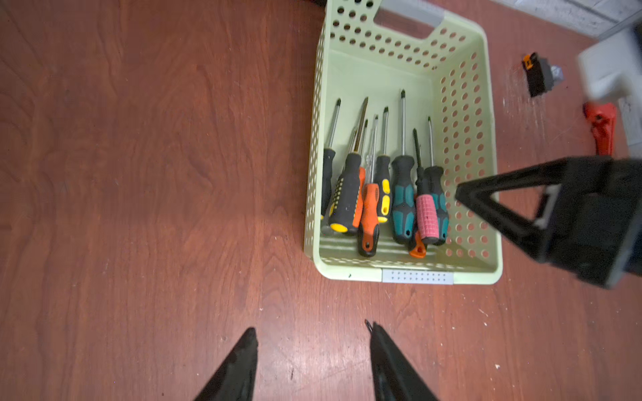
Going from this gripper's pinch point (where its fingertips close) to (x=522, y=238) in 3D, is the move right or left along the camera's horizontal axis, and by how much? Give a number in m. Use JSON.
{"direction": "right", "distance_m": 0.142}

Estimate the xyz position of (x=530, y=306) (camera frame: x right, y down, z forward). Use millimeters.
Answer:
(332, 150, 348)

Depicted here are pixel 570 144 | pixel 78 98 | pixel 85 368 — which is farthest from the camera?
pixel 570 144

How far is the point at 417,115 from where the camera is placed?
1.141ft

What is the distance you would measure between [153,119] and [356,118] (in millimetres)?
253

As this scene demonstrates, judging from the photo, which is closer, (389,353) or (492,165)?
(389,353)

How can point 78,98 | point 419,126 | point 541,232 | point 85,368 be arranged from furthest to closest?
point 419,126
point 78,98
point 85,368
point 541,232

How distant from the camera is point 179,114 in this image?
0.868 ft

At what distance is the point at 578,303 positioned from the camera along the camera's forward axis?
0.374m

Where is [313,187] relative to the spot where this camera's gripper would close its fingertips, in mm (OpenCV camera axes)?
(-5, -66, 148)

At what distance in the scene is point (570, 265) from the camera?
0.135 metres

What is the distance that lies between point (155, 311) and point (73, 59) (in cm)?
27.2

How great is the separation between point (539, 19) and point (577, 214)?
595 millimetres

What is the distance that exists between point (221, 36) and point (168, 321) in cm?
32.4

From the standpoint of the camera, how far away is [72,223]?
0.222 metres

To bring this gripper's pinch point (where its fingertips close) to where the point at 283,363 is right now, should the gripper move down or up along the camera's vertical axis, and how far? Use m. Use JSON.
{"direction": "down", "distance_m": 0.115}

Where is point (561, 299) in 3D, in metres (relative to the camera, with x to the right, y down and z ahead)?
(0.400, 0.147, 0.367)

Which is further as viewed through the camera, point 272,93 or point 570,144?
point 570,144

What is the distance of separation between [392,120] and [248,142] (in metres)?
0.211

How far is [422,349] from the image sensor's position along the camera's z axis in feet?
0.957

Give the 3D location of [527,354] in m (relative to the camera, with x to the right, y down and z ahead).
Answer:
(0.311, 0.209, 0.333)

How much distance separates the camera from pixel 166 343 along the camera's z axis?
8.88 inches

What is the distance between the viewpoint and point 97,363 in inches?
8.27

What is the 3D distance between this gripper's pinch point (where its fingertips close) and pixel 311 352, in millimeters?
196

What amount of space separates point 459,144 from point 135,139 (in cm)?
40.5

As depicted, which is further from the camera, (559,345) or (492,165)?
(559,345)

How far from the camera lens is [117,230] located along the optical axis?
0.231 meters
